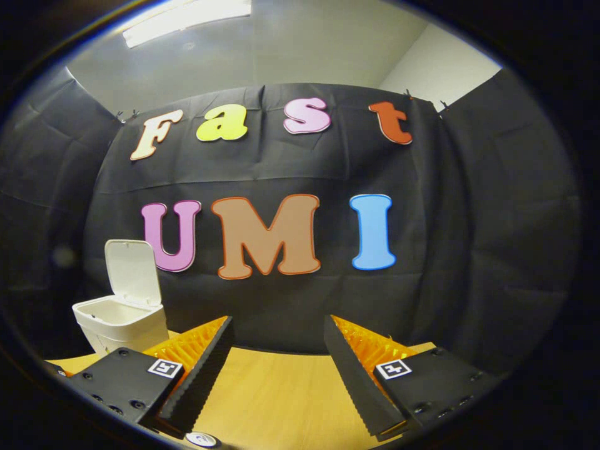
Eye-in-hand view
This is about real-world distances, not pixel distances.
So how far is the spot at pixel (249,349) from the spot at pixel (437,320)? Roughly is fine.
The spot at pixel (249,349) and the spot at pixel (437,320) are 70 cm apart.
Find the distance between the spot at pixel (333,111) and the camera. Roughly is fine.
The estimated depth of the spot at pixel (333,111) from the camera is 74 cm.
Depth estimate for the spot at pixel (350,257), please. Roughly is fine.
The range from the camera to the spot at pixel (350,257) is 61 cm.
